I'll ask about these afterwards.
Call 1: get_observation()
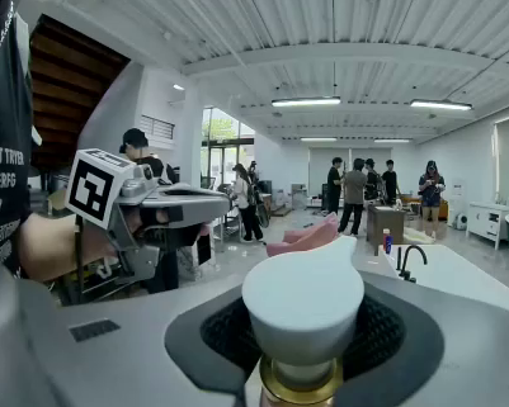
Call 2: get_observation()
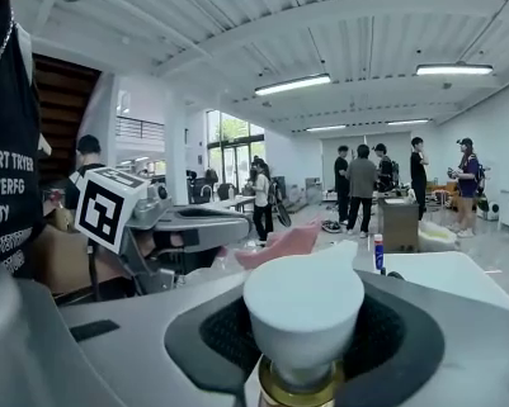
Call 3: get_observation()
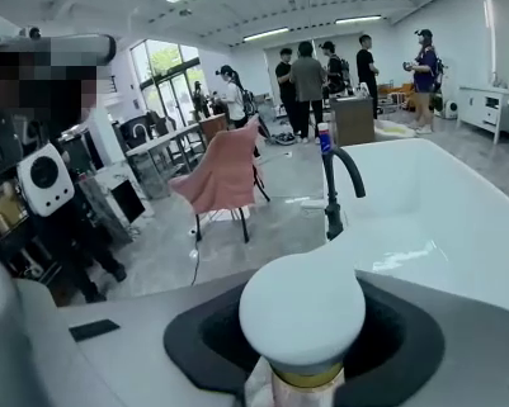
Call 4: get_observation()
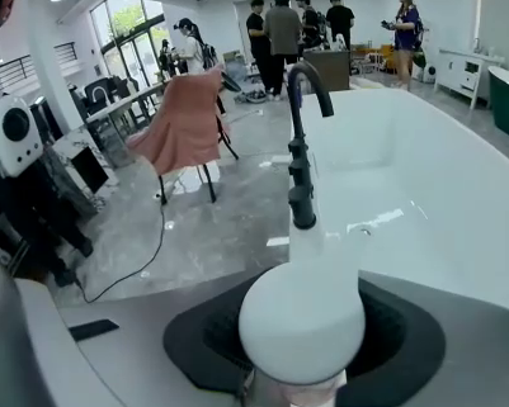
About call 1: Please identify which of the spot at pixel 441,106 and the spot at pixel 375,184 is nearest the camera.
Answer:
The spot at pixel 441,106.
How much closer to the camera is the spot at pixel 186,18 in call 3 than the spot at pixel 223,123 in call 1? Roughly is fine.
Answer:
3.7 meters.
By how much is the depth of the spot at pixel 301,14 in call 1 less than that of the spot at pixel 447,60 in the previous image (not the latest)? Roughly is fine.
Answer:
0.6 meters.
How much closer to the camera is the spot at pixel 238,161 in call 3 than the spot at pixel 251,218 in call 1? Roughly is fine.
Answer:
2.5 meters.
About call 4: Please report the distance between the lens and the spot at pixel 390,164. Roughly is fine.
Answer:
1.1 meters.
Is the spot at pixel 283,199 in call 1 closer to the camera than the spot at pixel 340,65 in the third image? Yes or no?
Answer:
No.
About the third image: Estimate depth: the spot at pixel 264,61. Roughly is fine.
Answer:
4.9 meters.
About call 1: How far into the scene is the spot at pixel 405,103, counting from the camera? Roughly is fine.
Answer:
2.8 meters.
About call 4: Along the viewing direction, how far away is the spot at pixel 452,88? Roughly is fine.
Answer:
1.6 meters.
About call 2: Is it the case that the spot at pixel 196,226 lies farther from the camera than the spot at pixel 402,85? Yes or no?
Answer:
No.
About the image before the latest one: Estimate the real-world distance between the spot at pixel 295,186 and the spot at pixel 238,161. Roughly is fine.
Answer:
0.9 meters.
